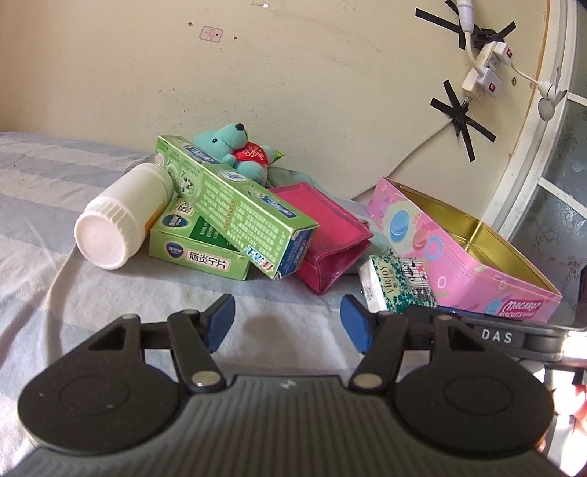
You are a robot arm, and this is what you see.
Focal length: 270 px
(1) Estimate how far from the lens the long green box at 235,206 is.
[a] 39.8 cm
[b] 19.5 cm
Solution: [b] 19.5 cm
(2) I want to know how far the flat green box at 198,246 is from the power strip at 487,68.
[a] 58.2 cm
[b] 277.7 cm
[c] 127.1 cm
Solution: [a] 58.2 cm
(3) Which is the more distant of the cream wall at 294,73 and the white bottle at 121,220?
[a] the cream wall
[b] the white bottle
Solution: [a] the cream wall
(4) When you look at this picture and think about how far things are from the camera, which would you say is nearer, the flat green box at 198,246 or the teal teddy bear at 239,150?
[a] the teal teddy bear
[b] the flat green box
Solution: [b] the flat green box
